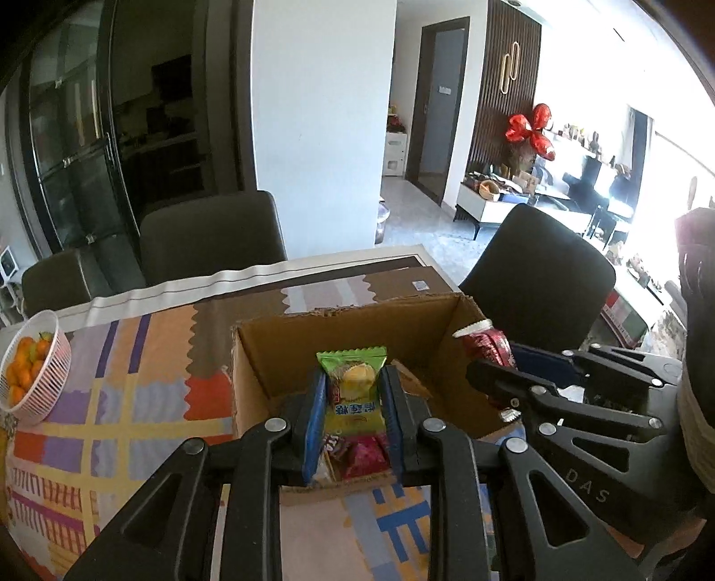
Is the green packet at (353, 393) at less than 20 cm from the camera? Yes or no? yes
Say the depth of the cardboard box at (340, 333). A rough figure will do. About 27 cm from the camera.
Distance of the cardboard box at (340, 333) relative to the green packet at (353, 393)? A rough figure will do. That's roughly 16 cm.
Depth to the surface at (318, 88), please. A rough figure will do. I'd say 87 cm.
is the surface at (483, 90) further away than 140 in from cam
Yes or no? no
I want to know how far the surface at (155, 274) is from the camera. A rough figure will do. About 55 cm.
